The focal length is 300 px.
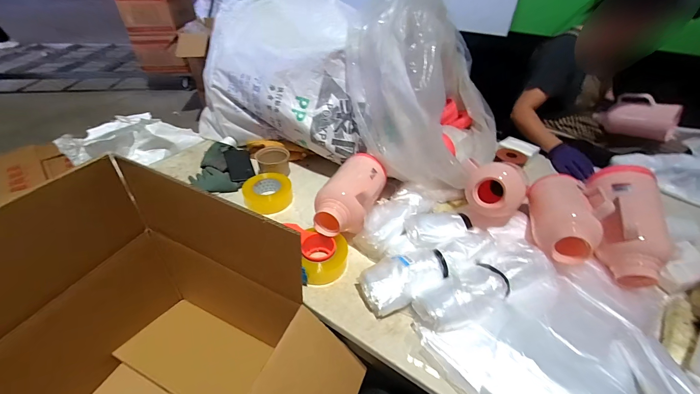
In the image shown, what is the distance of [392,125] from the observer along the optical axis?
2.635ft

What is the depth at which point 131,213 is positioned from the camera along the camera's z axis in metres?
0.638

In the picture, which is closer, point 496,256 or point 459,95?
point 496,256

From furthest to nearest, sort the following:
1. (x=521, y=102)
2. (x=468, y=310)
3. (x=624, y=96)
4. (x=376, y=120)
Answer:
(x=624, y=96), (x=521, y=102), (x=376, y=120), (x=468, y=310)

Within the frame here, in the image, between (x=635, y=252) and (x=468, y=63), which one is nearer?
(x=635, y=252)

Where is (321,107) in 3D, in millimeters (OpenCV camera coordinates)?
(-86, -267, 905)

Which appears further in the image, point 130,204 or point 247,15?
point 247,15

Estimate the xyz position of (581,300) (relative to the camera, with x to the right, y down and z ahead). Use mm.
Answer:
(496, 221, 648)

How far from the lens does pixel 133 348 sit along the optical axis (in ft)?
2.415

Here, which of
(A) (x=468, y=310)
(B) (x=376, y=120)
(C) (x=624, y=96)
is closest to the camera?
(A) (x=468, y=310)

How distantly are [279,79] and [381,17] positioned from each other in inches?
13.10

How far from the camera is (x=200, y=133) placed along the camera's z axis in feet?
3.872

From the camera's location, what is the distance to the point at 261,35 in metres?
0.933

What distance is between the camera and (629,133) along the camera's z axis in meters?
1.795

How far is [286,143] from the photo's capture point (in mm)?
1012

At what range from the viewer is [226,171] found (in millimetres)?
945

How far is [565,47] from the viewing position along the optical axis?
1324 millimetres

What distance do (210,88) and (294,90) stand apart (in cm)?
32.4

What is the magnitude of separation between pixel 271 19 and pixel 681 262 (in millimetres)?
1337

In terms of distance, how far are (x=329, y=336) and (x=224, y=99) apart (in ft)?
2.678

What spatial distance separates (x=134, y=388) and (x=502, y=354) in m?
0.812

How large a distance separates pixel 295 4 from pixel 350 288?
0.973 meters

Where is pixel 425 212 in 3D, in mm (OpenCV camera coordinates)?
(203, 41, 817)
